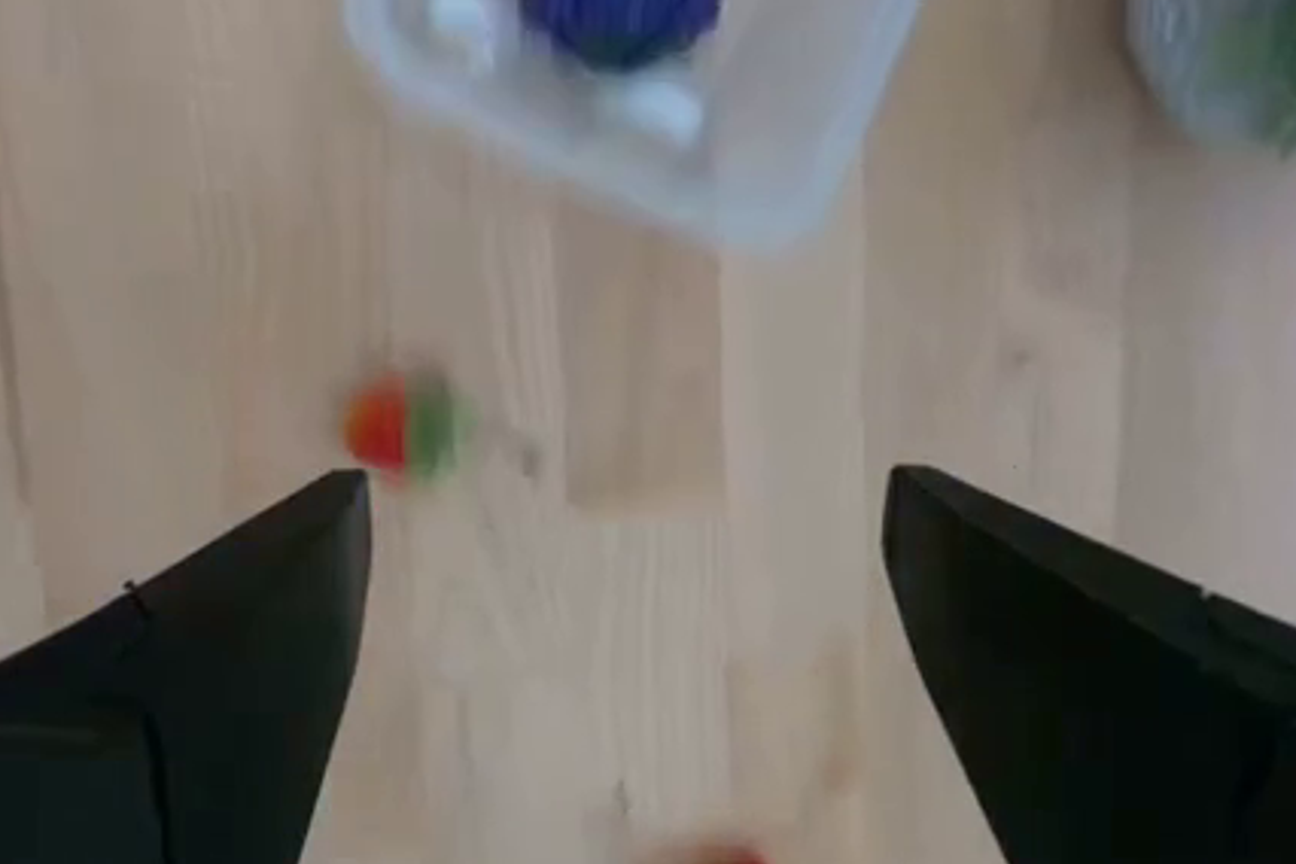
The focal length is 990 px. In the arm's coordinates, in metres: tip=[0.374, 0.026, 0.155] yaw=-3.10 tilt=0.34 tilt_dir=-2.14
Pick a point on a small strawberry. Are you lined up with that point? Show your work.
Small strawberry: pixel (400, 430)
Spot straight below the gripper: (451, 360)
Error right in the picture ~ -0.015 m
Error up in the picture ~ -0.016 m
Picture right, in the arm's axes = (cos(yaw), sin(yaw)) = (cos(-3.10), sin(-3.10)) = (-0.999, -0.042)
Picture up, in the arm's axes = (-sin(yaw), cos(yaw)) = (0.042, -0.999)
Move = error right * picture right + error up * picture up = -0.015 * (-0.999, -0.042) + (-0.016) * (0.042, -0.999) = (0.014, 0.017) m
Goal = tip + move = (0.374, 0.026) + (0.014, 0.017) = (0.388, 0.043) m
Length of the move = sqrt(0.014**2 + 0.017**2) = 0.022 m
Lined up (within 0.02 m)? 0.022 >= 0.02, so no
